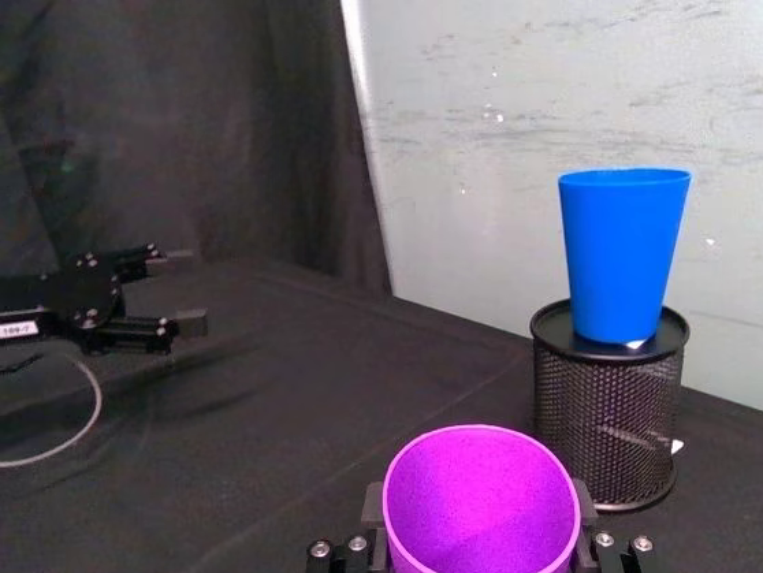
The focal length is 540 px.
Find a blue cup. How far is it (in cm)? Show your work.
Position in the image: (622, 252)
Endpoints: (566, 257), (673, 257)
Apparent span = 673 - 566 = 107 px
Physical span ≈ 5.1 cm
Distance = focal length * physical span / apparent span = 540 * 5.1 / 107 = 25.7 cm
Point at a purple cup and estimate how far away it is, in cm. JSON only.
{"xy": [479, 513], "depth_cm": 17.0}
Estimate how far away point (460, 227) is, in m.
0.936
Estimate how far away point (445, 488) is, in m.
0.167
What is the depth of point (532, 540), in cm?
16.3
